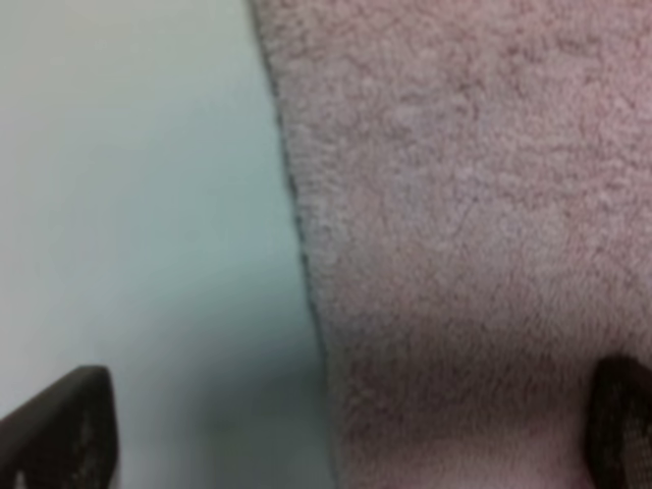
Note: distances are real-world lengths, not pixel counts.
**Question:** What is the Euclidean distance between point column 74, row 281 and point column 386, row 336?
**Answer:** Approximately 2.2 inches

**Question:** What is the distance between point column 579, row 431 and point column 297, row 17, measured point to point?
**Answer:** Approximately 3.5 inches

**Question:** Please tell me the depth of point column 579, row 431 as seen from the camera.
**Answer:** Approximately 4.6 inches

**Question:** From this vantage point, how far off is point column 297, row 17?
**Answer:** Approximately 3.6 inches

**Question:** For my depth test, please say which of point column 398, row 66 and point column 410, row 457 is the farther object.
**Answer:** Point column 410, row 457

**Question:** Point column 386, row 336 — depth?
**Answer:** Approximately 4.3 inches

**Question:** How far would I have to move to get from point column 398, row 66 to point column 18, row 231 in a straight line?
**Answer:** Approximately 2.8 inches

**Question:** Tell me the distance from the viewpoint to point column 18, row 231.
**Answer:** Approximately 4.3 inches

